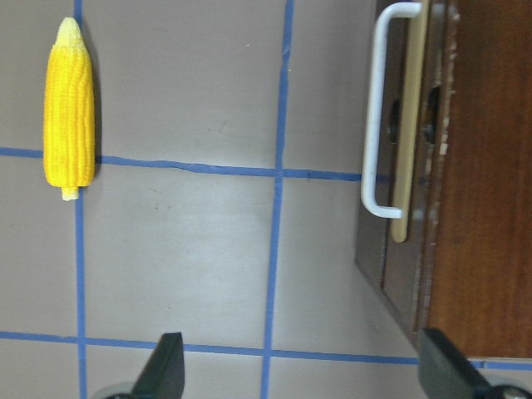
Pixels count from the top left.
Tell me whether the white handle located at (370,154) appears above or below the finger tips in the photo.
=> above
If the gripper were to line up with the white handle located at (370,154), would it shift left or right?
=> right
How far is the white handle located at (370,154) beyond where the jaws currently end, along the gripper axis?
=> 16.0 centimetres
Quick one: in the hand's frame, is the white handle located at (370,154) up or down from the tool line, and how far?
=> 7.8 centimetres up
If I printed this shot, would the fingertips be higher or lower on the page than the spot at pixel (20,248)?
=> lower
